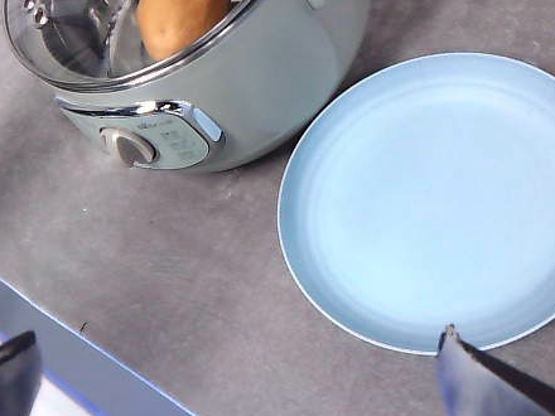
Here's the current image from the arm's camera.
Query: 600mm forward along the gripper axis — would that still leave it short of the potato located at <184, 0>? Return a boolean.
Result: false
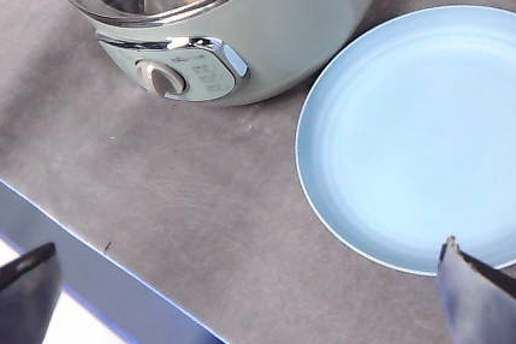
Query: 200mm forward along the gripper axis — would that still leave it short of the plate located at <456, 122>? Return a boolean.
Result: true
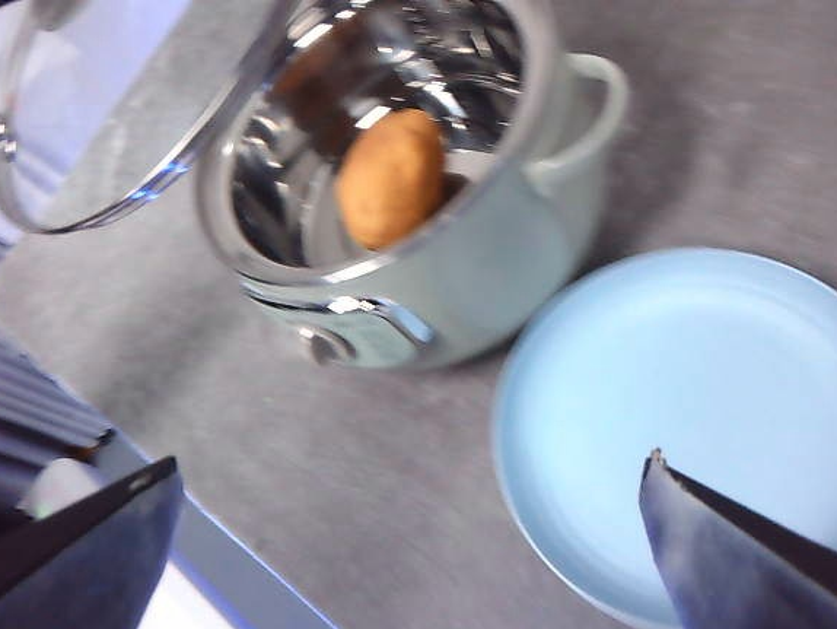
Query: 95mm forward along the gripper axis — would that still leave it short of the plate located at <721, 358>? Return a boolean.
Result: true
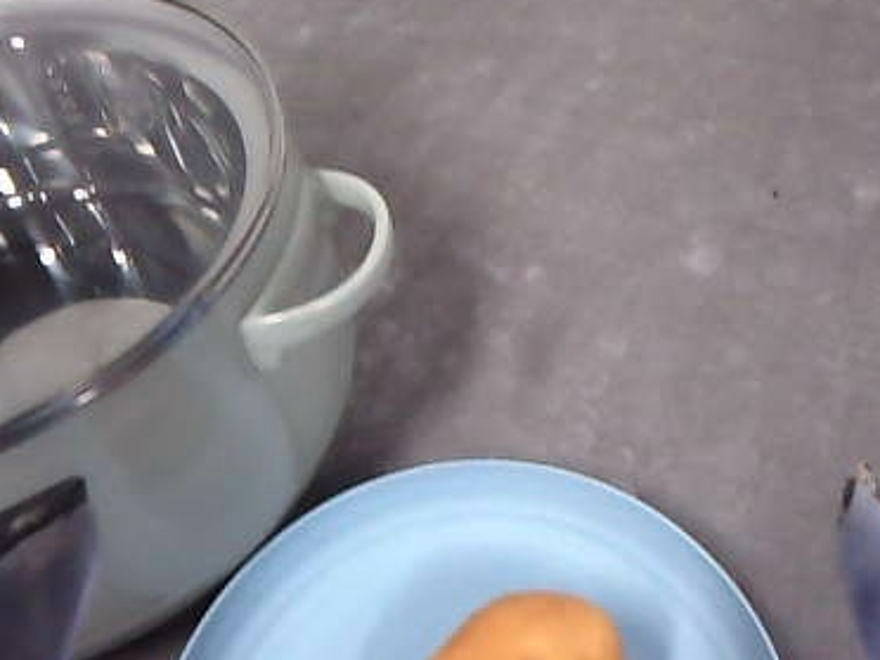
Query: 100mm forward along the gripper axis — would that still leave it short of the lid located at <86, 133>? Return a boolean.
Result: true
